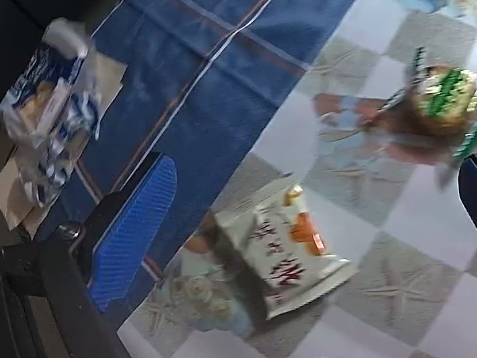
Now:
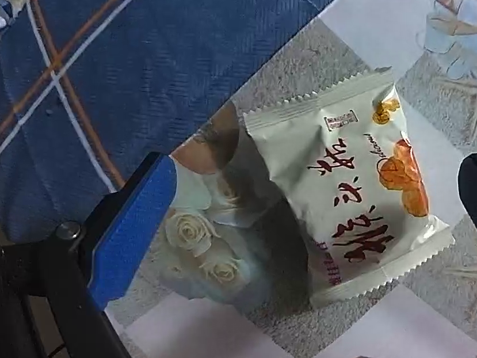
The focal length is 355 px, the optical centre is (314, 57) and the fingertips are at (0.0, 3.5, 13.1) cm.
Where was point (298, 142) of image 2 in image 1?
[245, 225]
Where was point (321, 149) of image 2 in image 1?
[256, 226]
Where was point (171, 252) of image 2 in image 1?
[190, 303]
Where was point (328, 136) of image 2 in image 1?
[260, 218]
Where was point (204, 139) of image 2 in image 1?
[199, 234]
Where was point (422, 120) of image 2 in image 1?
[322, 199]
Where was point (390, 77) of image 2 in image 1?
[294, 178]
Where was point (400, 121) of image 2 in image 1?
[301, 202]
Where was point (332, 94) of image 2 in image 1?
[260, 195]
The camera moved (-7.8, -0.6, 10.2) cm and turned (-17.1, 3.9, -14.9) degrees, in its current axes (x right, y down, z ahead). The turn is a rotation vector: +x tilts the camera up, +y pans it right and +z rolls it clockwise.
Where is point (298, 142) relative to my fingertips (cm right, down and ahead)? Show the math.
In image 1: (245, 225)
Lens distortion: too large to triangulate
Depth ≈ 14.1 cm
Right of the camera = (x − centre x) × depth / focal length = (298 − 314) × 14.1 / 355 = -0.6 cm
Down from the camera = (y − centre y) × depth / focal length = (142 − 57) × 14.1 / 355 = 3.4 cm
Offset = (right, down, depth) − fingertips = (-0.6, 3.4, 14.1) − (0.0, 3.5, 13.1) = (-0.6, -0.1, 1.0) cm
Would the fingertips close on that exact spot? maybe
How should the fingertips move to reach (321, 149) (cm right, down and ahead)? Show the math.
In image 1: (256, 226)
Lens distortion: too large to triangulate
Depth ≈ 13.8 cm
Right of the camera = (x − centre x) × depth / focal length = (321 − 314) × 13.8 / 355 = 0.3 cm
Down from the camera = (y − centre y) × depth / focal length = (149 − 57) × 13.8 / 355 = 3.6 cm
Offset = (right, down, depth) − fingertips = (0.3, 3.6, 13.8) − (0.0, 3.5, 13.1) = (0.3, 0.1, 0.7) cm
Would the fingertips close on that exact spot? maybe
